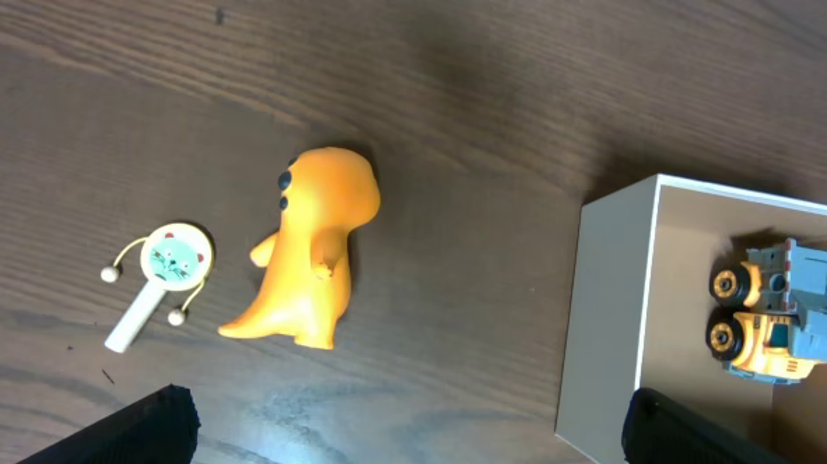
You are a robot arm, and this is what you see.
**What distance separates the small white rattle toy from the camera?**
Roughly 336 millimeters.

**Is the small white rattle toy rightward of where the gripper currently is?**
no

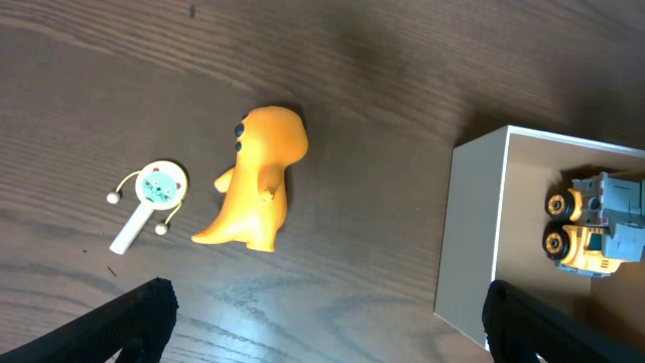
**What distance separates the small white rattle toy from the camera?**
Roughly 336 millimeters.

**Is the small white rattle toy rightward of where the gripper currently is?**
no

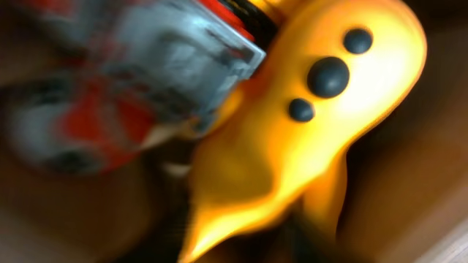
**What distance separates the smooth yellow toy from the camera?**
Roughly 74 millimeters.

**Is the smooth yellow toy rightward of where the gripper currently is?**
yes

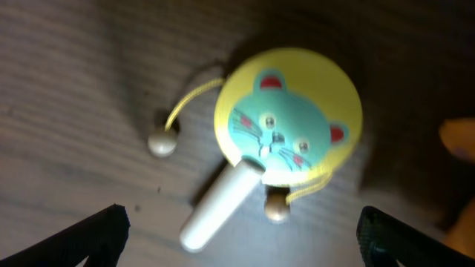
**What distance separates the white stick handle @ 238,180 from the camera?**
Roughly 95 millimeters.

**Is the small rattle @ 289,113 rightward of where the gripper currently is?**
yes

